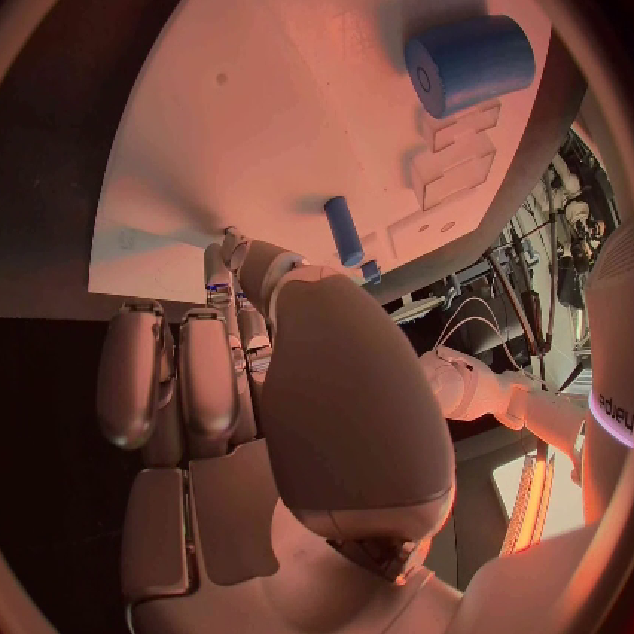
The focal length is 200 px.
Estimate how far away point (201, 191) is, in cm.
10.0
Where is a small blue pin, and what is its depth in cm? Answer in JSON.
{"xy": [344, 232], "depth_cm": 12.1}
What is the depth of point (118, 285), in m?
0.145
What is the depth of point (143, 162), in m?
0.070
